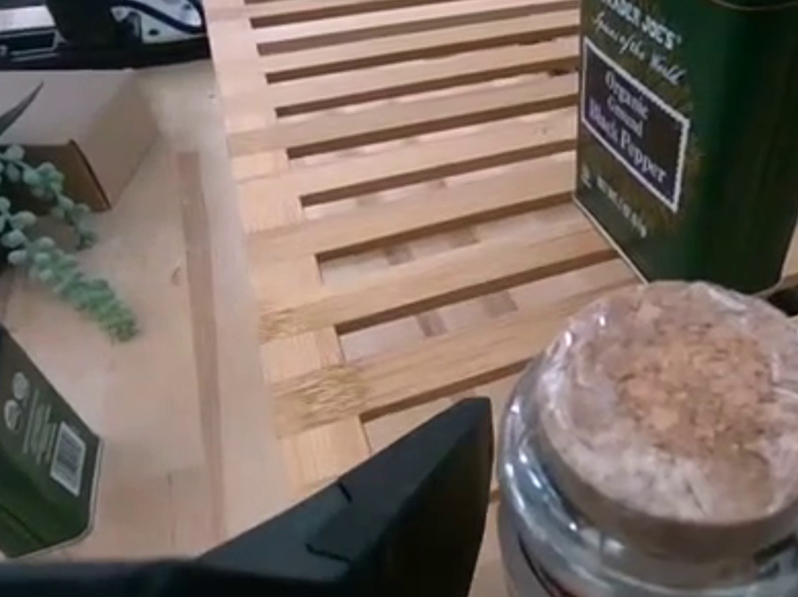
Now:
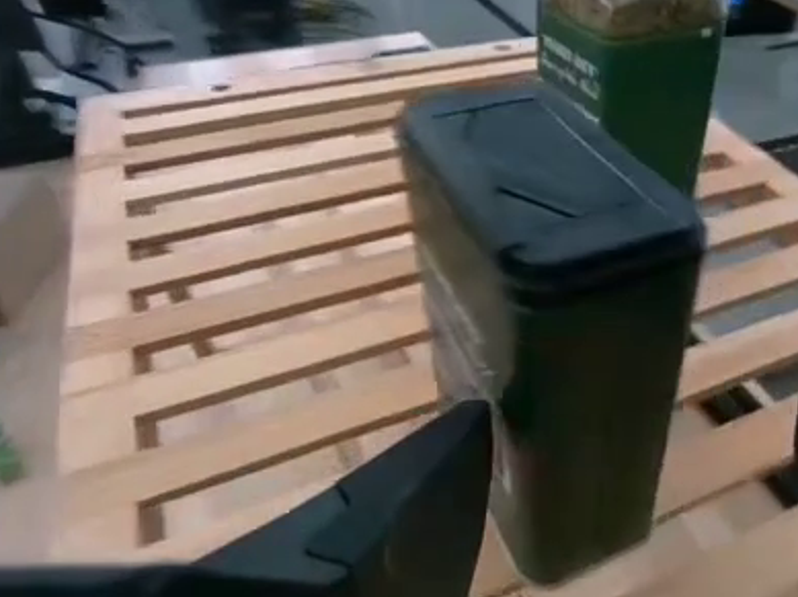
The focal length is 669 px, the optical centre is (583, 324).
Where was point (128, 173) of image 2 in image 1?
[253, 25]
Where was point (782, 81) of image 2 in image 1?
out of view
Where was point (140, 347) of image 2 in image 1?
[292, 147]
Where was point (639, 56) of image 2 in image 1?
out of view
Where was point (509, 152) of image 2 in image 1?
out of view
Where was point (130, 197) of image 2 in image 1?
[259, 41]
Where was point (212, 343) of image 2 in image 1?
[354, 148]
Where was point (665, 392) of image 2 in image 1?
out of view
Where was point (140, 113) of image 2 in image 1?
out of view
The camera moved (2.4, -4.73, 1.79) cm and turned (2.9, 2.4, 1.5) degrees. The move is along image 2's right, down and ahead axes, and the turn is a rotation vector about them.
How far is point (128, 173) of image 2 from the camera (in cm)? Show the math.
Same point in image 1: (253, 25)
Lens distortion: small
Without the rotation = (253, 25) rotated by (-2.9, -2.4, -1.5) degrees = (217, 68)
Parallax in y = 68 - 173 = -105 px
Pixels from centre = 68 - 324 = -256 px
Depth = (focal length * move down - pixels from centre * move ahead) / parallax = (669 * (-4.73) - (-256) * 1.79) / (-105) = (-3164.37 - (-458.24)) / (-105) = -2706.13 / (-105) = 25.8 cm
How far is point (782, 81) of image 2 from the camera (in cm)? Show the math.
Same point in image 1: out of view, so can't triangulate
Depth ~ 239.0 cm
